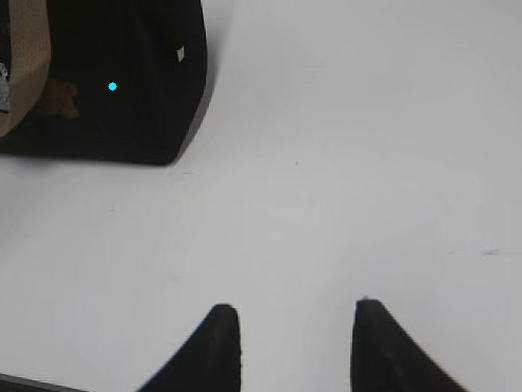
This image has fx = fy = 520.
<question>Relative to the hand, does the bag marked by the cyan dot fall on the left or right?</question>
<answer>Left</answer>
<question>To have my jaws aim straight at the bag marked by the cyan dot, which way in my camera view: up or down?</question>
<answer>Up</answer>
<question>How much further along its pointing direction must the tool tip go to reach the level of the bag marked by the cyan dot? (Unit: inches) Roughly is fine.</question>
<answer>Approximately 12 inches</answer>
